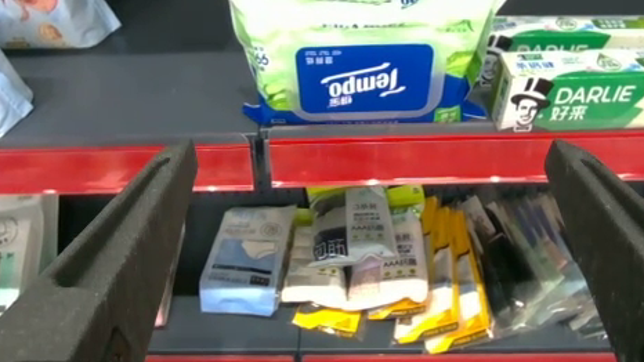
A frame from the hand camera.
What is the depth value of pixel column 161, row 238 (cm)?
10.8 cm.
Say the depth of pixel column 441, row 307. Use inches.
25.3 in.
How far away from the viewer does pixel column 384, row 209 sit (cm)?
72.9 cm.
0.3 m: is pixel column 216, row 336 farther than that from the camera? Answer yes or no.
Yes.
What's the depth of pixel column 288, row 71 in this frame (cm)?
32.6 cm.
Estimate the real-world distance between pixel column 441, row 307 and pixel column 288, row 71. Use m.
0.448 m.
